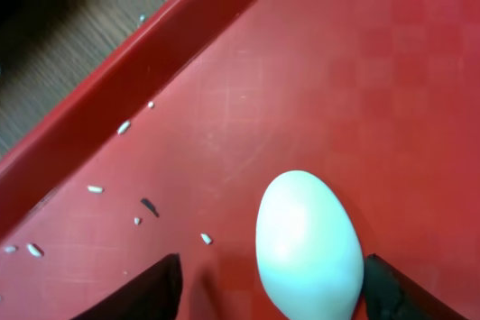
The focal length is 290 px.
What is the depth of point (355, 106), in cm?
11.0
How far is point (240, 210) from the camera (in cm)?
10.8
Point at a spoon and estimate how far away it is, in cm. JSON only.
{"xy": [309, 243], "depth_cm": 9.4}
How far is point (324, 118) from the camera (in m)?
0.110
